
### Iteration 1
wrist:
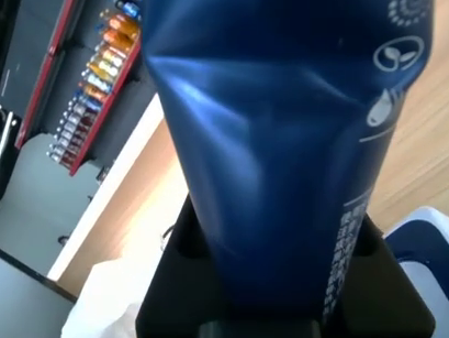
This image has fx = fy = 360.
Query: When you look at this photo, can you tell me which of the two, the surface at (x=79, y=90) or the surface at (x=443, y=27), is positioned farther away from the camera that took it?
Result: Farther: the surface at (x=79, y=90)
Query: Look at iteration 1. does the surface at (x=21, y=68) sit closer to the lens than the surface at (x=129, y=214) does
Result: no
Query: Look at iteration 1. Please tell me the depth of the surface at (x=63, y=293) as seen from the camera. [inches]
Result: 24.4 inches, roughly.

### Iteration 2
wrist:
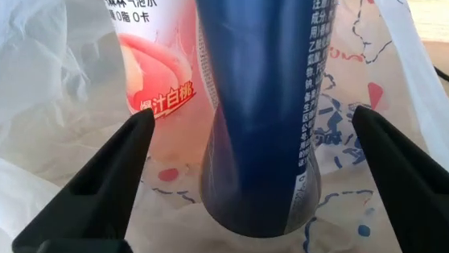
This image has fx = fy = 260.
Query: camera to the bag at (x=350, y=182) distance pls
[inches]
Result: That's 5.7 inches.
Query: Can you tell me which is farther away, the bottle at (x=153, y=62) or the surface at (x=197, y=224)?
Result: Probably the bottle at (x=153, y=62).
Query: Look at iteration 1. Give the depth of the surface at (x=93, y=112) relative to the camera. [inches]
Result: Estimated at 82.8 inches.

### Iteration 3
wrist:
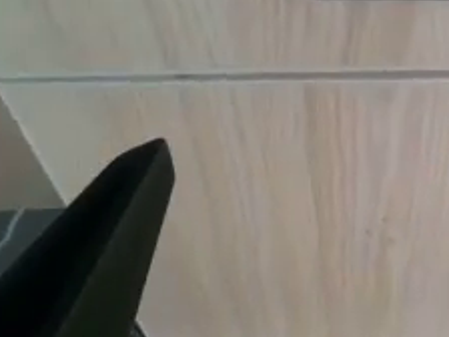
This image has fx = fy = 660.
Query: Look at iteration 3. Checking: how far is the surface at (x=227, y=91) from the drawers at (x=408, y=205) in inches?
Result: Somewhere around 7.5 inches.
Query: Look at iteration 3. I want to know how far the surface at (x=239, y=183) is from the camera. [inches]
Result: Depth: 18.6 inches.
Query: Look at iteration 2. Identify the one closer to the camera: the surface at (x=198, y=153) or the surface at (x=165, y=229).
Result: That's the surface at (x=165, y=229).
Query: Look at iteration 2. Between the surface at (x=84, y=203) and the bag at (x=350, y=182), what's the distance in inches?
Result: roughly 5.2 inches
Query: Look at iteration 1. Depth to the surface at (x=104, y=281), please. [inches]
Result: It's 16.0 inches away.
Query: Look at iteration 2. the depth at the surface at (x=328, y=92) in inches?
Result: Looks like 8.6 inches.
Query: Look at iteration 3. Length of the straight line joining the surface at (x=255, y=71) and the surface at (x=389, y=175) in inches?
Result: Around 5.7 inches, point to point.
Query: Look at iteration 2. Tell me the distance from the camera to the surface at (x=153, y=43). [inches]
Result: About 5.3 inches.
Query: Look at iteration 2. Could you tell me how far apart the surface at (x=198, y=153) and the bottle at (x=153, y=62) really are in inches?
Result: It comes to 2.6 inches.
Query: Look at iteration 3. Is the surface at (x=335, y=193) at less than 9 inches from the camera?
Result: no
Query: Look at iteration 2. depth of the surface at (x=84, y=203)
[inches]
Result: The surface at (x=84, y=203) sits about 2.9 inches away.
